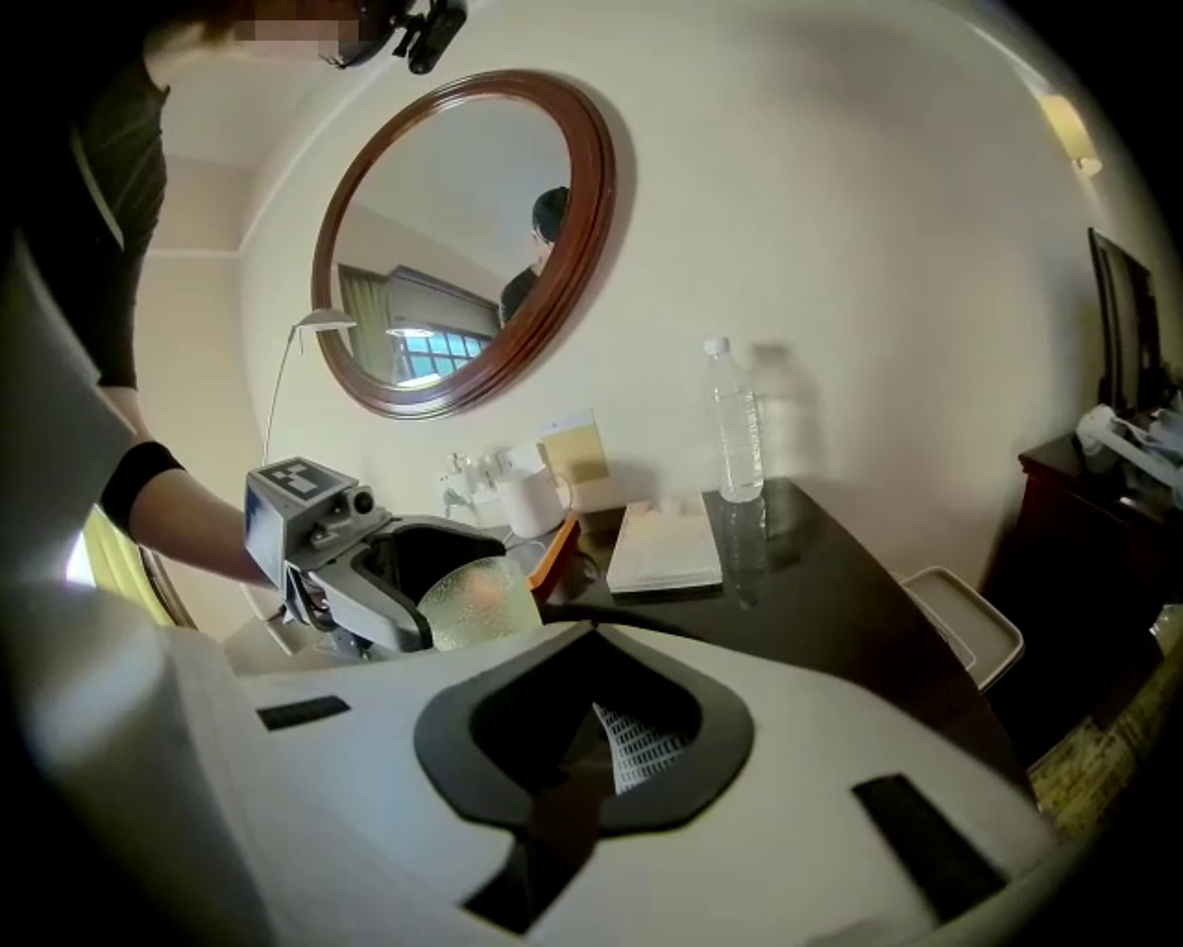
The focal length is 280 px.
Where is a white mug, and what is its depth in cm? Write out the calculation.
Pixel: (527, 494)
Opposite edges: (505, 510), (557, 490)
Size in pixels = √((557 - 505)² + (510 - 490)²) = 56 px
Actual size ≈ 8.1 cm
Depth = focal length · actual size / size in pixels = 280 · 8.1 / 56 = 40.5 cm
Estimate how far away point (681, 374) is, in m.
0.390
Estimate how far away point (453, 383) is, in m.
0.449
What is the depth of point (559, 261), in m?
0.347
